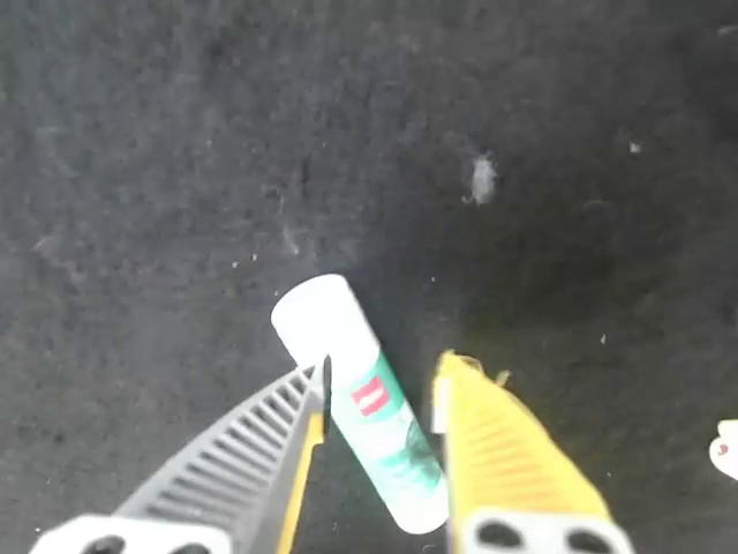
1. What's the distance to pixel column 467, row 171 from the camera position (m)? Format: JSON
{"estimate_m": 0.134}
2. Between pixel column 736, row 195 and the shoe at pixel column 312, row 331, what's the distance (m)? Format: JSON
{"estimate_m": null}
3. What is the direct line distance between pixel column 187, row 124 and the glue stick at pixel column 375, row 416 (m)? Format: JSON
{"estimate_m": 0.096}
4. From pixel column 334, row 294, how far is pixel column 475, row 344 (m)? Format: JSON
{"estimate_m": 0.047}
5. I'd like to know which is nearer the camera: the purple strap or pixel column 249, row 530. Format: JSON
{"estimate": null}
